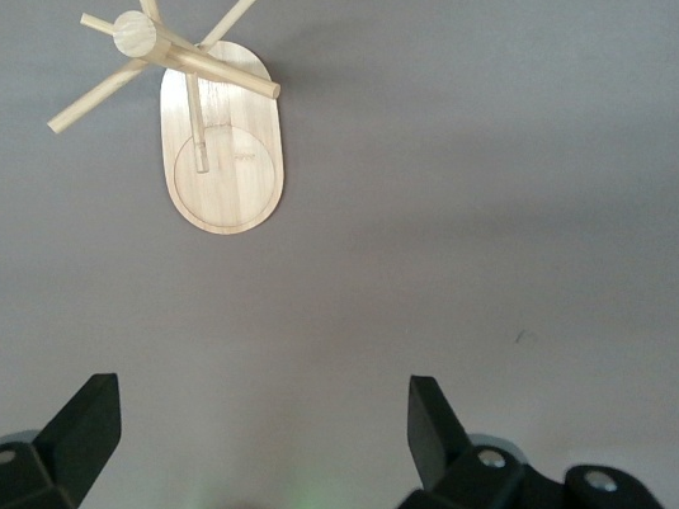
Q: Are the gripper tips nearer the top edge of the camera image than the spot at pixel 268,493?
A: Yes
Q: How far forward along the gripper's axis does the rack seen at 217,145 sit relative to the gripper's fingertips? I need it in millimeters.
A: Roughly 413 millimeters
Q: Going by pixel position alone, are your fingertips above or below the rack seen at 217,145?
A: Below
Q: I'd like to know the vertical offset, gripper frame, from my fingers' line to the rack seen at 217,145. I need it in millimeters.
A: Up by 111 millimeters
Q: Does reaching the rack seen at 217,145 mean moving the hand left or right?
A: Left
